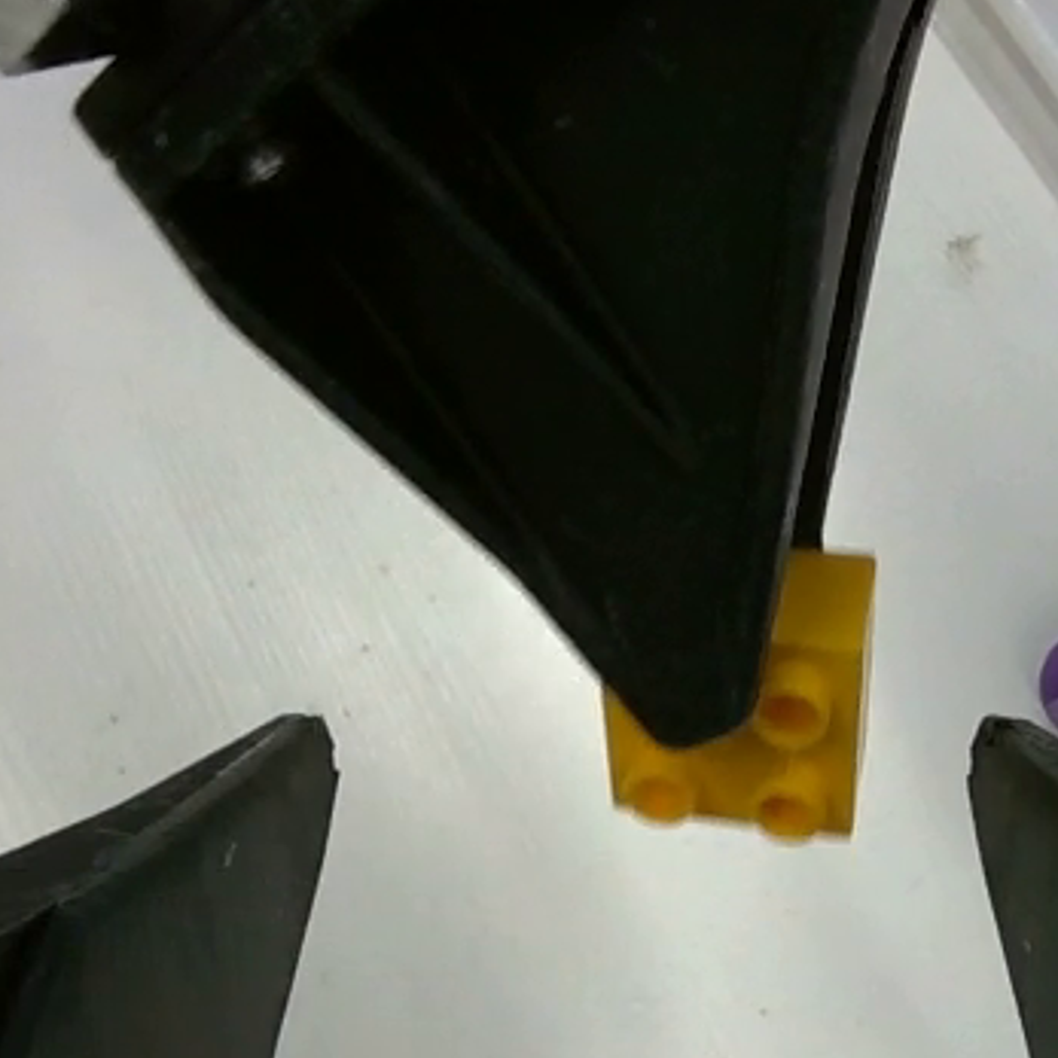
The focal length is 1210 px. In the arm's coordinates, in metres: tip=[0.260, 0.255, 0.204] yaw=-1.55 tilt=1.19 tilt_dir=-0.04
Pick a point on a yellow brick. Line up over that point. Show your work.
Yellow brick: pixel (782, 775)
Where the gripper would land: (645, 742)
Error right in the image ~ 0.015 m
Error up in the image ~ -0.005 m
Image right, in the arm's axes = (cos(yaw), sin(yaw)) = (cos(-1.55), sin(-1.55)) = (0.021, -1.000)
Image up, in the arm's axes = (-sin(yaw), cos(yaw)) = (1.000, 0.021)
Move = error right * image right + error up * image up = 0.015 * (0.021, -1.000) + (-0.005) * (1.000, 0.021) = (-0.005, -0.015) m
New position = tip + move = (0.260, 0.255) + (-0.005, -0.015) = (0.255, 0.240) m
Length of the move = sqrt((-0.005)**2 + (-0.015)**2) = 0.016 m
Already lined up (within 0.02 m)? 0.016 < 0.02, so yes
